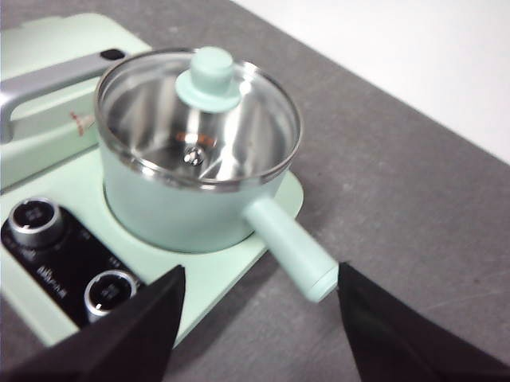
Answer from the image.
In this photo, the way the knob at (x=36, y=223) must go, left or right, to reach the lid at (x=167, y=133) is right.
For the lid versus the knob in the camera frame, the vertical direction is up.
